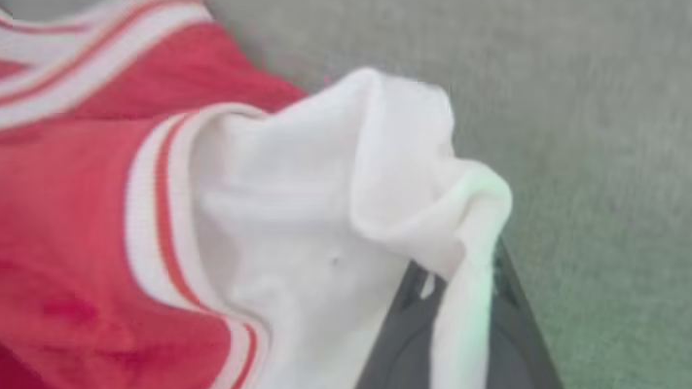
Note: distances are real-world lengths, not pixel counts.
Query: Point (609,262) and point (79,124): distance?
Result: About 5.8 inches apart.
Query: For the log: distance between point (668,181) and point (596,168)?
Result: 0.8 inches or so.
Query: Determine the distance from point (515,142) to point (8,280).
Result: Around 5.4 inches.
